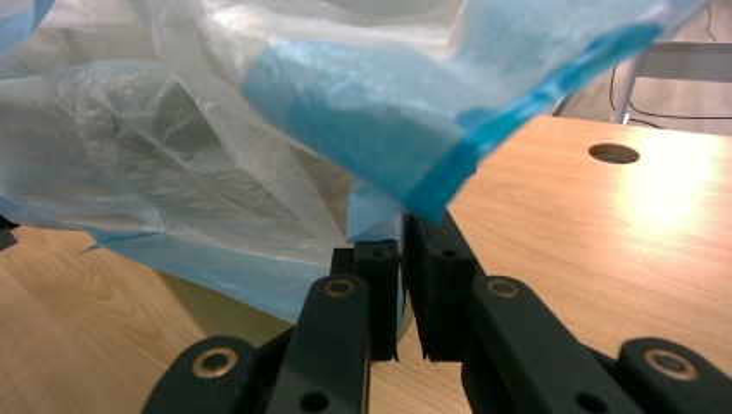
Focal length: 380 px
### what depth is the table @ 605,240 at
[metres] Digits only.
0.31

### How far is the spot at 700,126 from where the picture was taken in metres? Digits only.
1.65

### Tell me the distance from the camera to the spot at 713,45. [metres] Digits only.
1.36

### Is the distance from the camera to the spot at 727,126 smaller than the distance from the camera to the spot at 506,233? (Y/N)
N

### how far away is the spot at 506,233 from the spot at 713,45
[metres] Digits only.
1.66

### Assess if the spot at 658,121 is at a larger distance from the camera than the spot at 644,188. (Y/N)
Y

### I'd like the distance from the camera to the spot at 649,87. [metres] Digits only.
2.04

